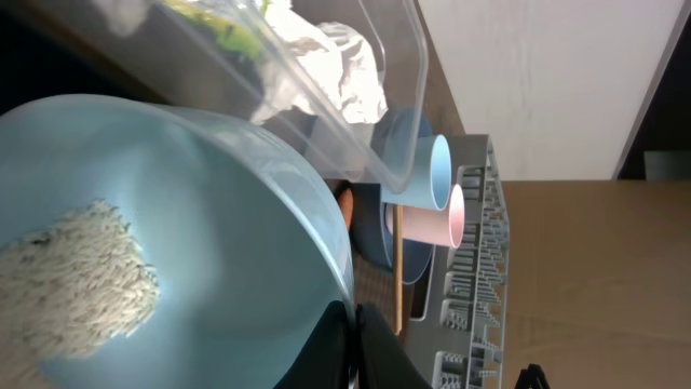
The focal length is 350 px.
If we only count the gripper's forward direction, how far is the pink cup near [433, 227] from the fingertips (millimeters)? Format: JSON

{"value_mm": 268}

Lateral offset, tool tip to the pink cup near [433, 227] (millimeters)? Format: JSON Use signs: + is right.

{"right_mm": 96}

What's the depth to the rice near [78, 280] (millimeters)? Format: JSON

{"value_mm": 131}

Exercise: find the lateral displacement from the fingertips to the rice near [78, 280]. (Unit: millimeters) Format: JSON Positive means right.

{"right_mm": -101}

